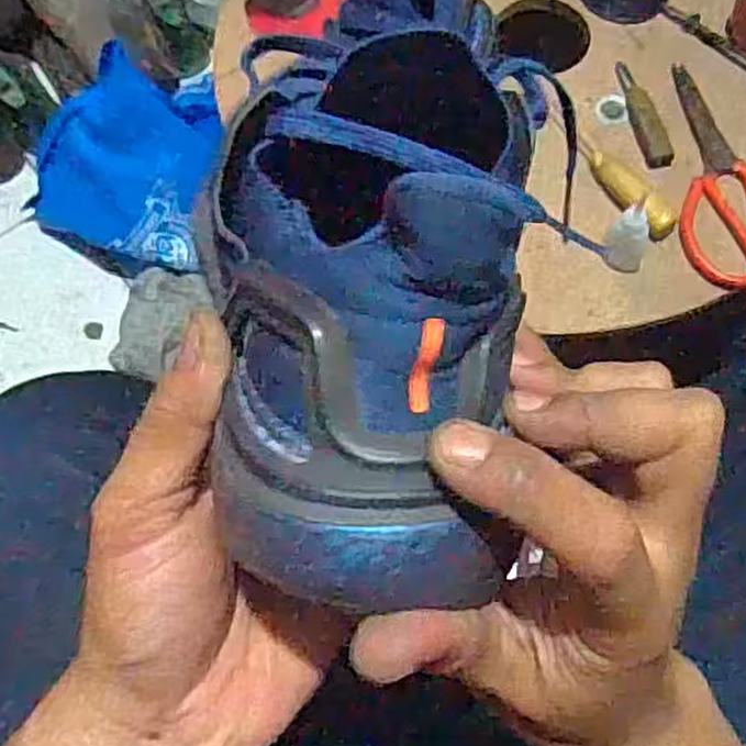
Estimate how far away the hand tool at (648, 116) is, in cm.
65.5
